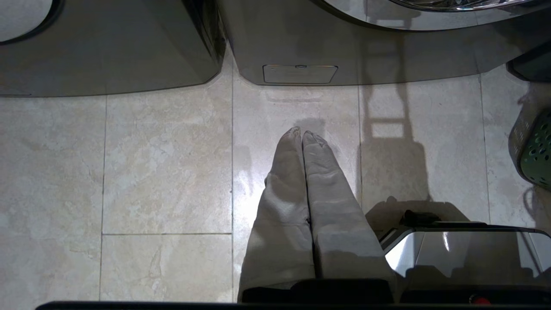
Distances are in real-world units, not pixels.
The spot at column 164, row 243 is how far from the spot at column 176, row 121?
Close to 318 millimetres.
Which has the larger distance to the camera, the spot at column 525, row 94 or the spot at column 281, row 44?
It would be the spot at column 525, row 94.
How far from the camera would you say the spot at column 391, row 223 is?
About 725 millimetres.
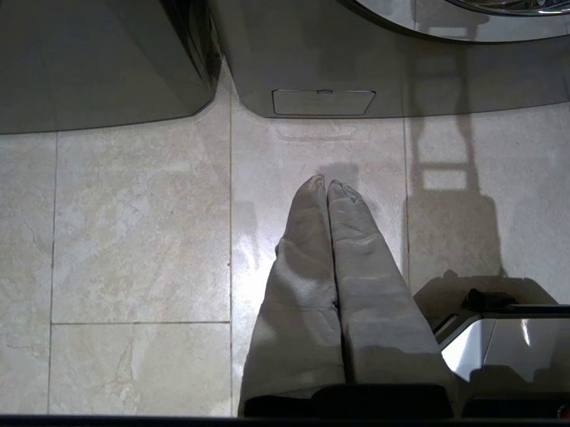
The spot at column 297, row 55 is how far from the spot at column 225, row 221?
Close to 350 millimetres.
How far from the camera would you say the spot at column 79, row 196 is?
About 747 millimetres.
